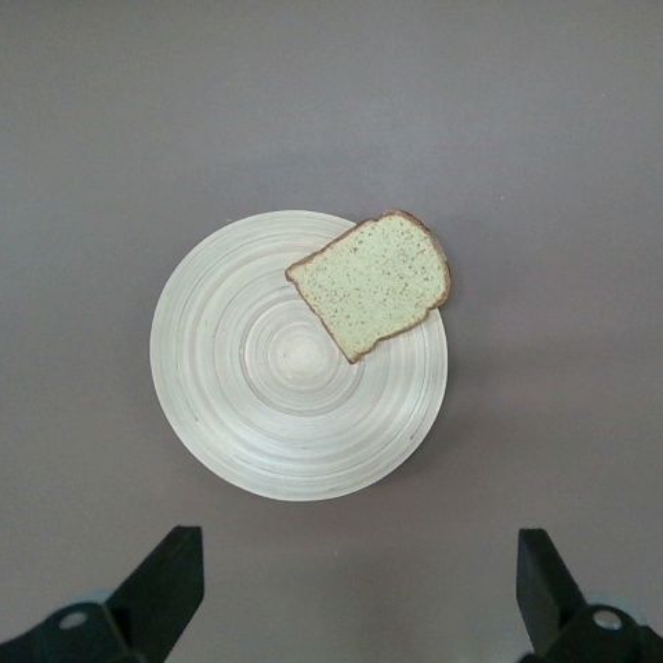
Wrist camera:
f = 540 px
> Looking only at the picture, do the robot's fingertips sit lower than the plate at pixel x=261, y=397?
yes
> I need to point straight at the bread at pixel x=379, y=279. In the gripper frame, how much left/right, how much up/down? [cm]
left 0.7 cm and up 8.7 cm
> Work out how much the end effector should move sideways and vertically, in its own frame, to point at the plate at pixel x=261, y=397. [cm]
left 13.5 cm and down 3.7 cm
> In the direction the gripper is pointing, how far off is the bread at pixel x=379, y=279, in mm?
352 mm
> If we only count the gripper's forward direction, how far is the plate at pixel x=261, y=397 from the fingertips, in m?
0.407 m
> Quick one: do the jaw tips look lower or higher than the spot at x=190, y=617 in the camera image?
higher
